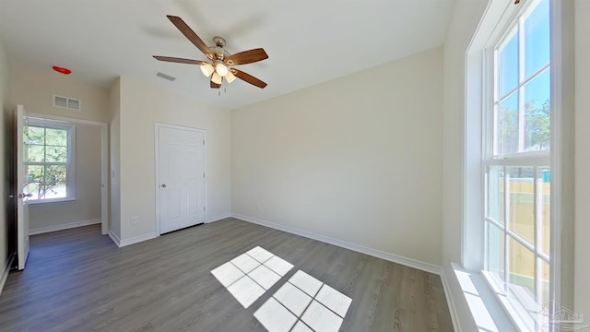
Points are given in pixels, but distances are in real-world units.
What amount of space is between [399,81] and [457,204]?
1.62 meters

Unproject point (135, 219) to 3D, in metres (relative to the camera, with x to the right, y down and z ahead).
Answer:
(-2.57, 0.87, 3.11)

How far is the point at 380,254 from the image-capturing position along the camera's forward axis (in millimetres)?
2586

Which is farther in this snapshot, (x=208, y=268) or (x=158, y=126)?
(x=158, y=126)

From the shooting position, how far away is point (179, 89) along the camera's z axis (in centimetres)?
351

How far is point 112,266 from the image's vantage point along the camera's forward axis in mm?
2363

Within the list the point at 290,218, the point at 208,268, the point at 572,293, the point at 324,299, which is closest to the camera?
the point at 572,293

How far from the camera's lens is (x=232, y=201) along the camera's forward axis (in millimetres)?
4617

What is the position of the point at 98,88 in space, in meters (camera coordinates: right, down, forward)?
(-3.42, -1.34, 3.35)

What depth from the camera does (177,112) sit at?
3.63m

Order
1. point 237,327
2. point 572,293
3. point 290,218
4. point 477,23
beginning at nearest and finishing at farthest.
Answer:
point 572,293 < point 477,23 < point 237,327 < point 290,218

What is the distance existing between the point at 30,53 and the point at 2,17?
2.40 feet

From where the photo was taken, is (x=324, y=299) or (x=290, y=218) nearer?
(x=324, y=299)

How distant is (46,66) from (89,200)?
2688mm

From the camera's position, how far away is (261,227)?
3.85 m

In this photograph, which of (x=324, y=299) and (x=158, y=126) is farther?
(x=158, y=126)

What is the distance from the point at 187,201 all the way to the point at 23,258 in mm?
1935

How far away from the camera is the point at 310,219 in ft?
10.8

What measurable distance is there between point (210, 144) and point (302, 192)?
2359mm

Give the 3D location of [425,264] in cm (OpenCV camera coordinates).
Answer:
(154, 116, 228)

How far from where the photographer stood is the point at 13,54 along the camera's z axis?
95.7 inches

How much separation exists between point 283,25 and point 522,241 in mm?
2365

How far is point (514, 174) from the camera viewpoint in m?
1.03
